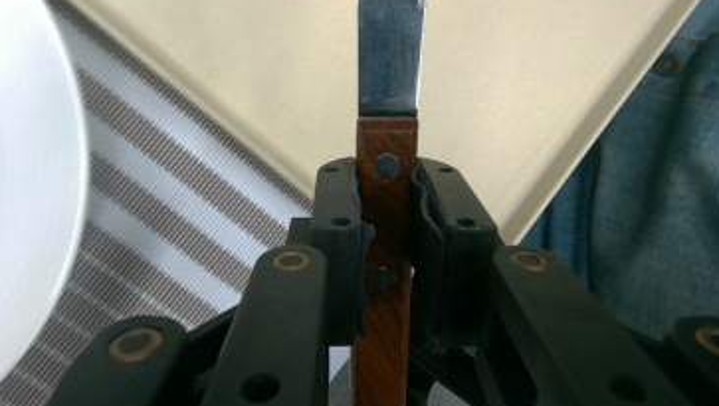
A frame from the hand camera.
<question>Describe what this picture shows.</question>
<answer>A black robotic gripper holds a wooden-handled metal utensil above a cream tray, with a striped mat and a white dish on the left and blue denim fabric on the right.</answer>
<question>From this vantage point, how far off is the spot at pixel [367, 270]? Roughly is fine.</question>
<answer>approx. 101 millimeters</answer>
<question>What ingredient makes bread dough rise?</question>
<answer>Yeast</answer>
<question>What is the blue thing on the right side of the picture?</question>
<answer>It is a piece of blue denim fabric, probably clothing.</answer>
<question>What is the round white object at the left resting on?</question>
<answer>It is resting on a striped cloth or mat.</answer>
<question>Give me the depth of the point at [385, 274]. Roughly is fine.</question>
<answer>approx. 101 millimeters</answer>
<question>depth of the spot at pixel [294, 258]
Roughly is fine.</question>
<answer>approx. 75 millimeters</answer>
